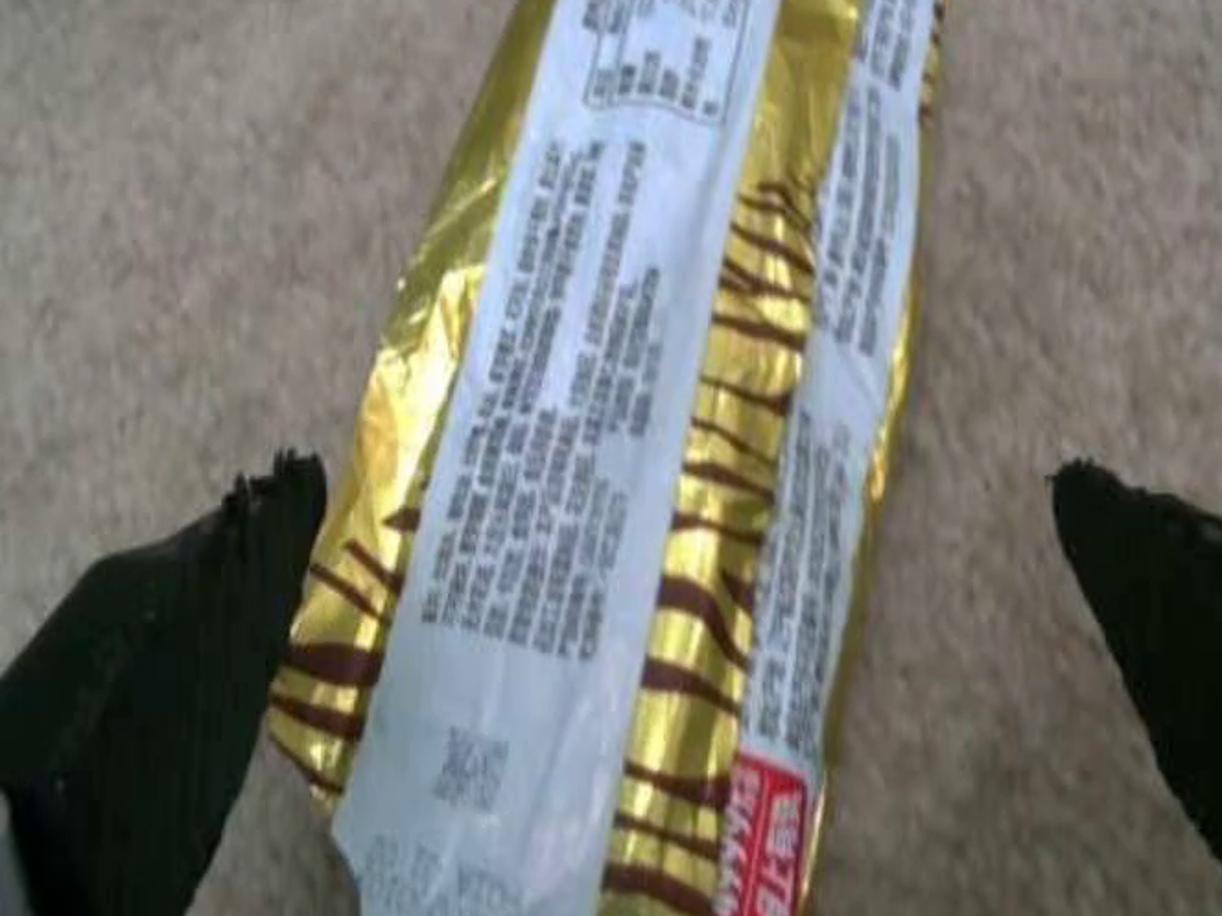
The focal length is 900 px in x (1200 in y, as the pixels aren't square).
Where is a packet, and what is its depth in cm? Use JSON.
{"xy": [524, 631], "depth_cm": 10.3}
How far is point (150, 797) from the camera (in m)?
0.081
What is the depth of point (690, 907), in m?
0.100
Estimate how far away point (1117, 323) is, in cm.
14.0
